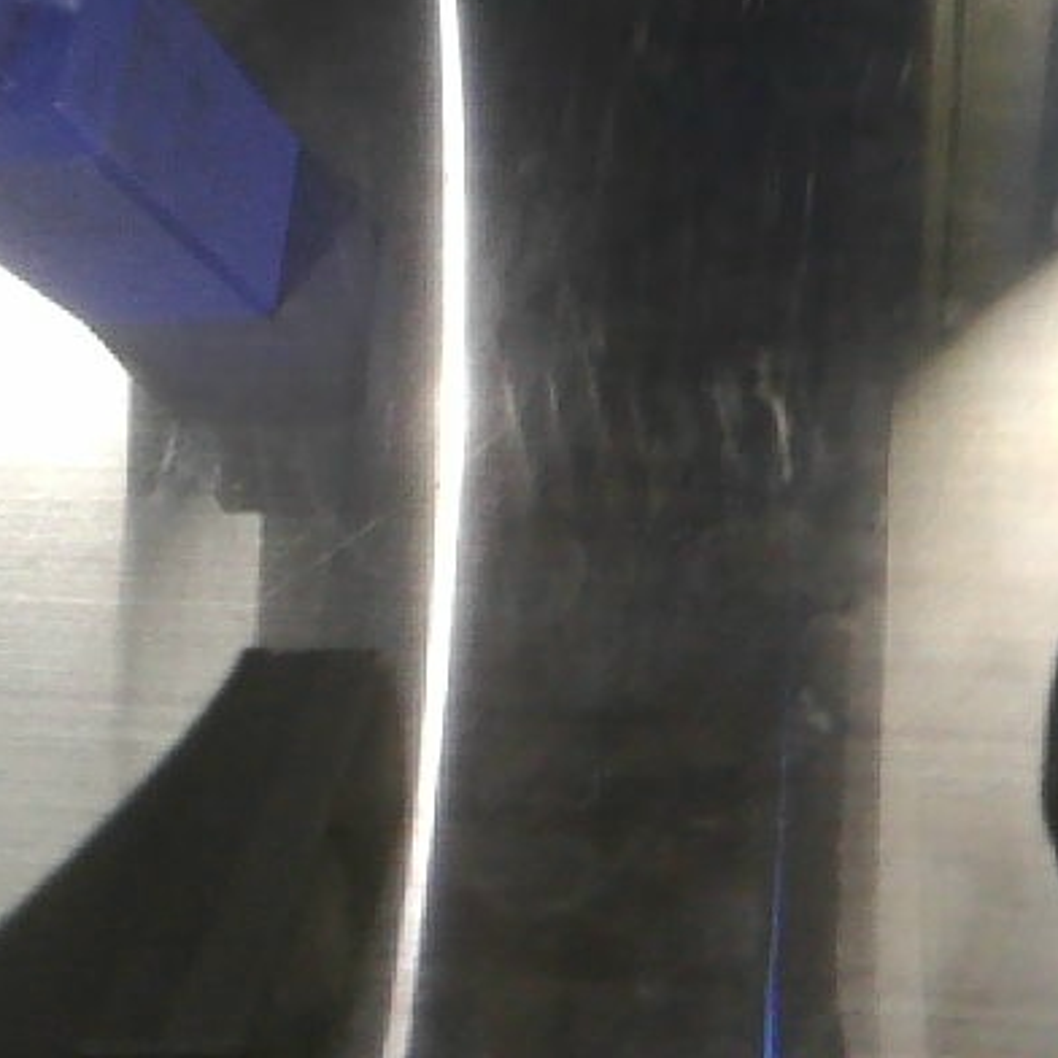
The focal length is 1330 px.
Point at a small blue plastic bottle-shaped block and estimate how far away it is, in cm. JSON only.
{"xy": [63, 114], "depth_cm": 22.6}
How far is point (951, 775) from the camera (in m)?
0.232
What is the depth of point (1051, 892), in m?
0.234
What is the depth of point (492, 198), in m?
0.293
